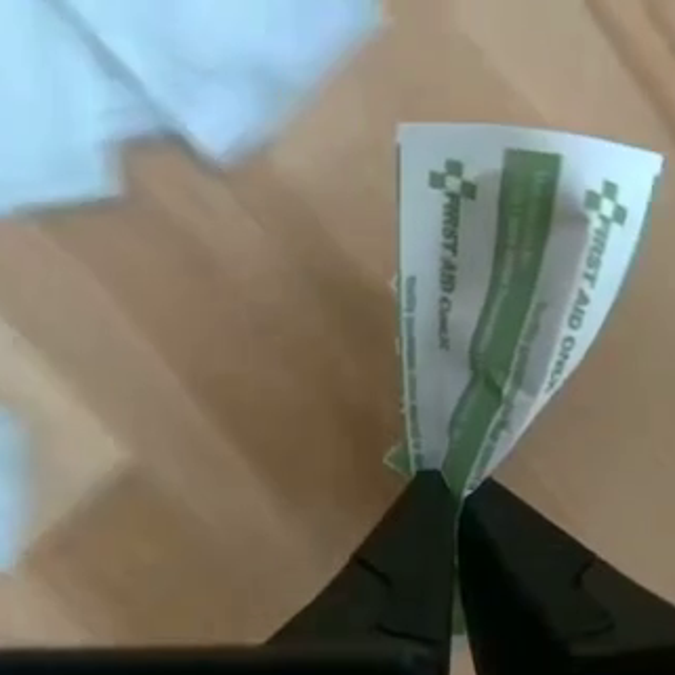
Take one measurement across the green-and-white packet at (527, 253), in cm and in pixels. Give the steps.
True span ≈ 4.5 cm
Edges: (524, 429), (530, 128)
Span in pixels = √((530 - 524)² + (429 - 128)²) = 301 px
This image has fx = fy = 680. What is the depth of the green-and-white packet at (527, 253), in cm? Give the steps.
Depth = focal length · true span / span in pixels = 680 · 4.5 / 301 = 10.2 cm
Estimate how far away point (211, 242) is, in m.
0.124
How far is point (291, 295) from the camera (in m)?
0.125
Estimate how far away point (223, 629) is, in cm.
14.0
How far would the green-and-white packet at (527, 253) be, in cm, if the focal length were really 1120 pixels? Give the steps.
Depth = focal length · true span / span in pixels = 1120 · 4.5 / 301 = 16.7 cm
